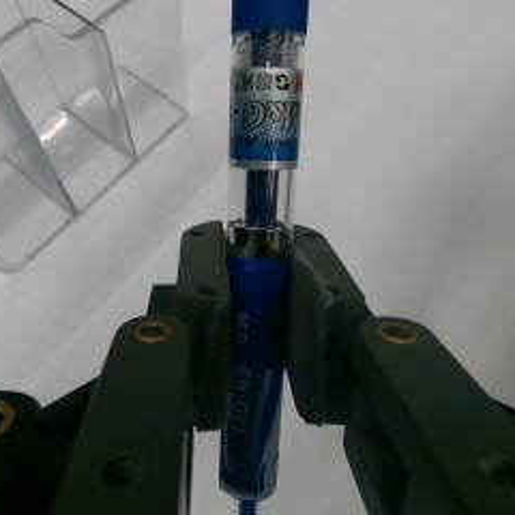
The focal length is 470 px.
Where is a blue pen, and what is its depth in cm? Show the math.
Pixel: (265, 56)
Edges: (228, 256), (288, 257)
Size in pixels = sqrt((288 - 228)**2 + (257 - 256)**2) = 60 px
Actual size ~ 1.2 cm
Distance = focal length * actual size / size in pixels = 470 * 1.2 / 60 = 9.4 cm
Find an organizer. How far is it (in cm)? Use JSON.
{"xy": [9, 99], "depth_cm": 15.3}
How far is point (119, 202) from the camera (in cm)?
23.2
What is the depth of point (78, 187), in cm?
21.6
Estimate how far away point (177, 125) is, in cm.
25.2
